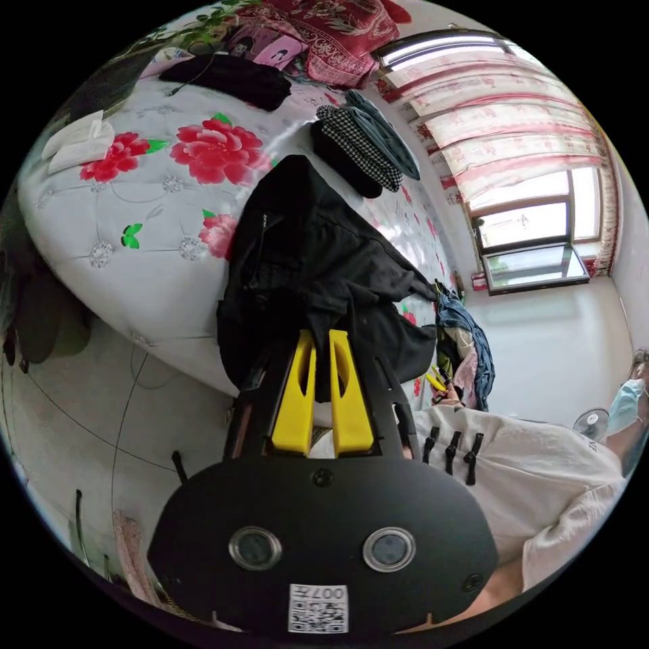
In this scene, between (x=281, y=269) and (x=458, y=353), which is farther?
(x=458, y=353)

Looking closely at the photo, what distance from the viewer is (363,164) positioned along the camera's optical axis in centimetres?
47.0

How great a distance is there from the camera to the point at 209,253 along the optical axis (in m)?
0.248

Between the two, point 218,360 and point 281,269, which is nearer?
point 218,360

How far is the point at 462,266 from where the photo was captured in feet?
7.779

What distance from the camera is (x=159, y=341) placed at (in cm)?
20.2

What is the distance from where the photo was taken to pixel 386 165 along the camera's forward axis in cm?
46.2

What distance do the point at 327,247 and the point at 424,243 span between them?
1.225 m

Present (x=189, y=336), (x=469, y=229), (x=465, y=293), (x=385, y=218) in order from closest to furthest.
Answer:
(x=189, y=336) < (x=385, y=218) < (x=469, y=229) < (x=465, y=293)

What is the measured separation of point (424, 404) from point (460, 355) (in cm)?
55.5

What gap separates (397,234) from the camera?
860 millimetres

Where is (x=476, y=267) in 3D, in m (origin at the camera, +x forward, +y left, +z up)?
(2.252, -2.256, 0.938)

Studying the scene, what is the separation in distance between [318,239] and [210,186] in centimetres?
25.9

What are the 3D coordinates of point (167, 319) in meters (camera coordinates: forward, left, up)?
(0.203, 0.214, 0.014)

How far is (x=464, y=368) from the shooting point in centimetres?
107.7

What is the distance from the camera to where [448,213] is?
5.861ft

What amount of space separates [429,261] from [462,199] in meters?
1.257
